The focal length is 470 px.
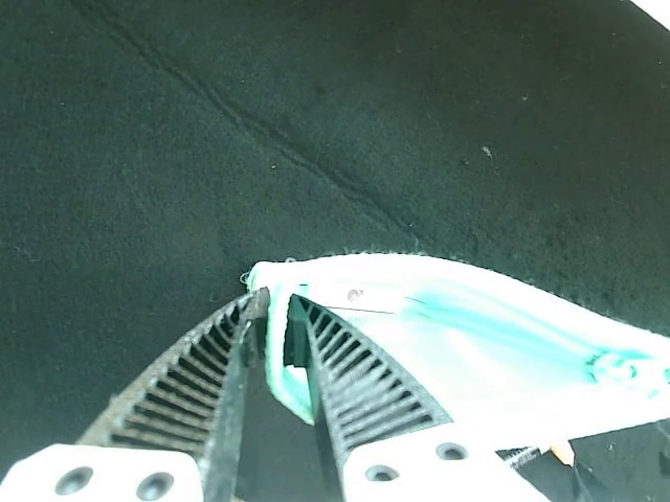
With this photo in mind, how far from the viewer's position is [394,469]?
76mm

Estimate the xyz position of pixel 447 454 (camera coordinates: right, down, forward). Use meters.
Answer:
(0.019, 0.034, 0.080)

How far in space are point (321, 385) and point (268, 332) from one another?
0.041 metres

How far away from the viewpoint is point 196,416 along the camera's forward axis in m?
0.094

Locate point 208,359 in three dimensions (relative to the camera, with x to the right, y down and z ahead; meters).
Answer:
(-0.029, 0.025, 0.109)

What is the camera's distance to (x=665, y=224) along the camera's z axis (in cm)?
25.0

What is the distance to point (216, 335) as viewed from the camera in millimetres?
119

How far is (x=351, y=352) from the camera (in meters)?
0.113

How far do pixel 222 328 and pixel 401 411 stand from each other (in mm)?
52

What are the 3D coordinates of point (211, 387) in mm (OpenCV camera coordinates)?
(-26, 29, 102)

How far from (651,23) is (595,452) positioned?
0.775 ft

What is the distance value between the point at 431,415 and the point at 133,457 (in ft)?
0.173

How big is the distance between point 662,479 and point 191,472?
0.274 metres

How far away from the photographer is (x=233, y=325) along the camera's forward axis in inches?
4.90

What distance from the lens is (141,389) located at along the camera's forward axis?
9.5 cm

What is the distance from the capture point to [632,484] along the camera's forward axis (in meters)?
0.250

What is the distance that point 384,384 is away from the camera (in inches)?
3.99
